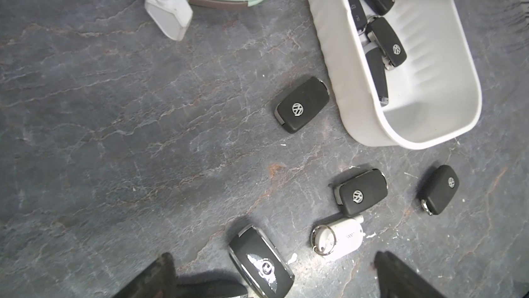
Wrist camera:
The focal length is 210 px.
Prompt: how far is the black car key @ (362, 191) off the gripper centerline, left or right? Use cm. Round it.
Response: I'd say 9 centimeters right.

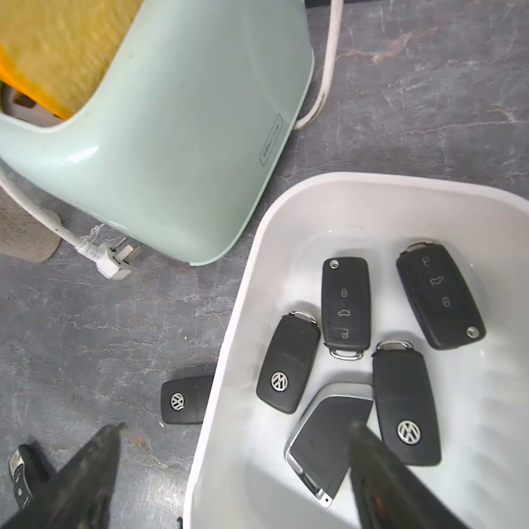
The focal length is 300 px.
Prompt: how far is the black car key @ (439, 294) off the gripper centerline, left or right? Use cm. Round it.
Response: I'd say 13 centimeters right.

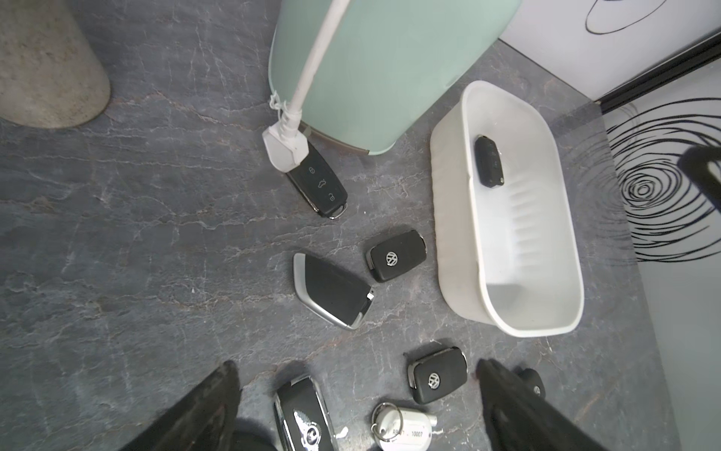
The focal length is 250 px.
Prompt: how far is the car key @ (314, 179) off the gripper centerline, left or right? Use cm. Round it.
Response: I'd say 4 centimeters left.

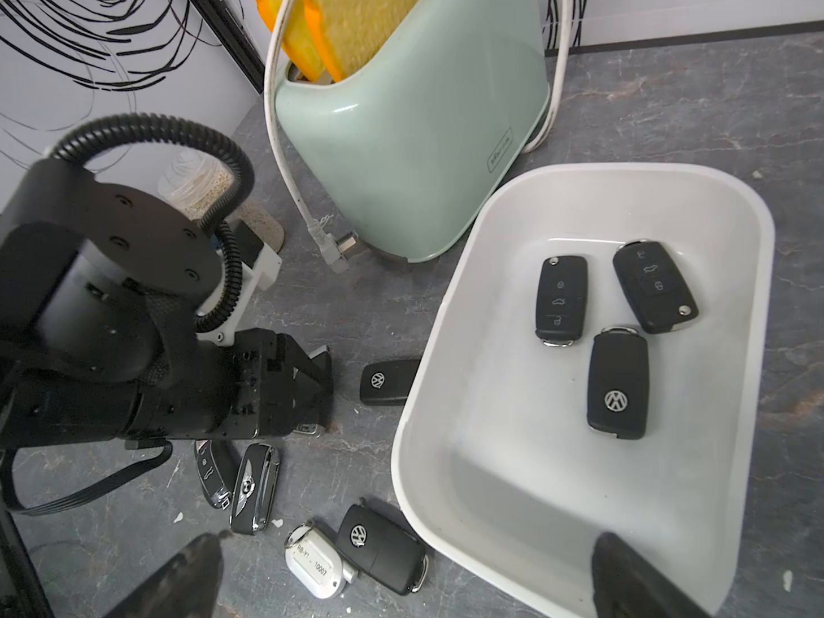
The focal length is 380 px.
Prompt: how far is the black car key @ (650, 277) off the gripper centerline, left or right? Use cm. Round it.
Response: I'd say 16 centimeters right.

